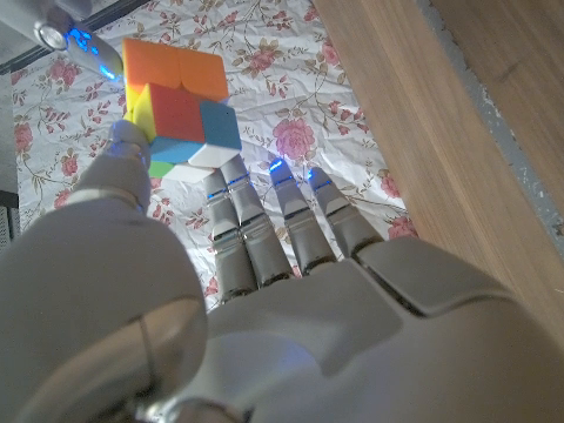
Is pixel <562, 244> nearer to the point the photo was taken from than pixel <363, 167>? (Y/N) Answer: Y
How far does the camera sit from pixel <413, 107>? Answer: 34.3 cm from the camera.
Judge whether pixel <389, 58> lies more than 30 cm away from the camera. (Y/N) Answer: Y
